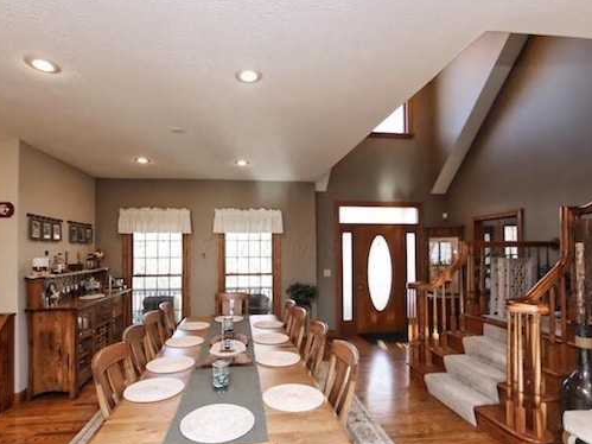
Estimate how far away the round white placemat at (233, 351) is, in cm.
250.7
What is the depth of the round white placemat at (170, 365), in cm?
224.6
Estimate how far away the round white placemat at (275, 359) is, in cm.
235.4
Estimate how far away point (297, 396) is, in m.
1.732
